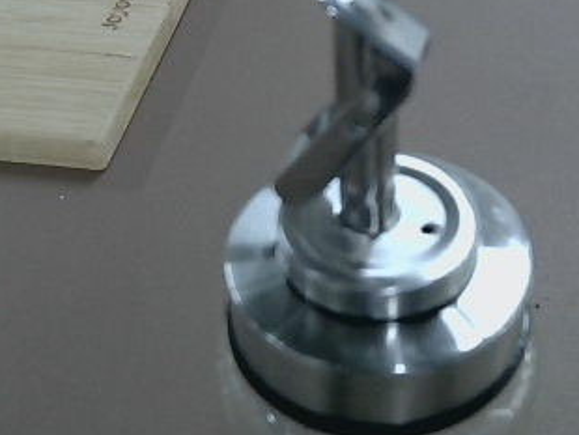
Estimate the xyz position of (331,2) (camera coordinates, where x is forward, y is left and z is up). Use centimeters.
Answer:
(11.2, -0.5, 2.8)

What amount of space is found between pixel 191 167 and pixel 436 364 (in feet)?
0.937

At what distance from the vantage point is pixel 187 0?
492mm

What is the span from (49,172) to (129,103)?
1.95 inches

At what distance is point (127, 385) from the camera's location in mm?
321

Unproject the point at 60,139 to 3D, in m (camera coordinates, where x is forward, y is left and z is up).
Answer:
(0.397, 0.099, 0.034)

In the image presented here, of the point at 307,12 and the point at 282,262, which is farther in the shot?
the point at 307,12

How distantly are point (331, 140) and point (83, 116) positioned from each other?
30.1 centimetres

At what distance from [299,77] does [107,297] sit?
0.522ft

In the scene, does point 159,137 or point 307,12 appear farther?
point 307,12

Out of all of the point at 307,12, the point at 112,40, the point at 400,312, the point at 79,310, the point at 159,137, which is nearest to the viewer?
the point at 400,312

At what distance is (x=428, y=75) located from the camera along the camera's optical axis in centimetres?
44.2

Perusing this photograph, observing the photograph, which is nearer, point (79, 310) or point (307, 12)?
point (79, 310)

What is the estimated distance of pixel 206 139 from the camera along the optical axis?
415mm

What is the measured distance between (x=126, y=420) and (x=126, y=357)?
28 mm

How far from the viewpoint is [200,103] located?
0.434 m

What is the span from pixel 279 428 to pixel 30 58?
13.34 inches

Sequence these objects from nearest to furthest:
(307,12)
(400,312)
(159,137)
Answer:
(400,312), (159,137), (307,12)

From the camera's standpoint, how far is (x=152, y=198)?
0.389 meters

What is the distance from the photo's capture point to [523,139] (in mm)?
404

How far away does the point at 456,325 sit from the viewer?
0.129 metres

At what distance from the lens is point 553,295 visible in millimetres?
337

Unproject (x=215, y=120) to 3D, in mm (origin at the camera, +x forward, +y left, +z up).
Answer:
(424, 35, 47)
